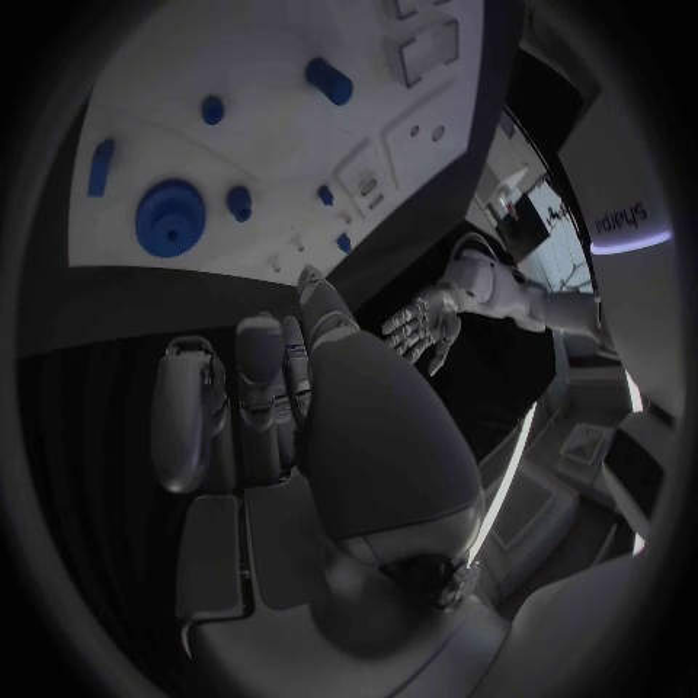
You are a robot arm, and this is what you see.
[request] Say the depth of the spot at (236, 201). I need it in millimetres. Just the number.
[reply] 137
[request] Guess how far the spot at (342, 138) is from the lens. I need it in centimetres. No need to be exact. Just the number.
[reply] 15
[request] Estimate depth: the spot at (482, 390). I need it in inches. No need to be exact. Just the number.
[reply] 39
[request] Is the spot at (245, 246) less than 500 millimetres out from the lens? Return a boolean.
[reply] true
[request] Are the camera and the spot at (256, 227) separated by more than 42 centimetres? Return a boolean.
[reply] false
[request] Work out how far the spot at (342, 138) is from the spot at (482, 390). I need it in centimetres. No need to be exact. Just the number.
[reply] 125
